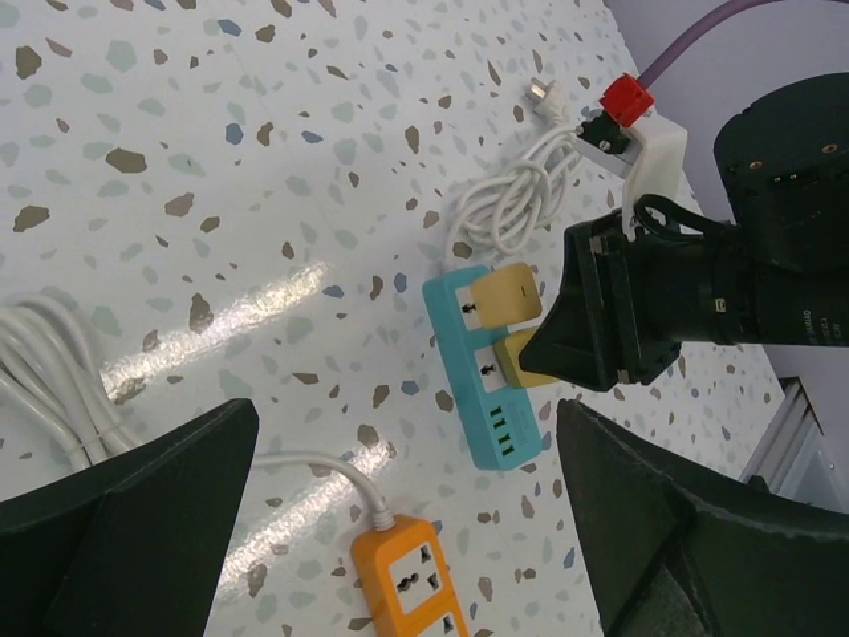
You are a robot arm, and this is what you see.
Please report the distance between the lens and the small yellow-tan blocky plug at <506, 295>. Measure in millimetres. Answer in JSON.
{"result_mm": 374}
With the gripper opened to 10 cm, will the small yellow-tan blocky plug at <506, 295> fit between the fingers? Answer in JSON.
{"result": true}
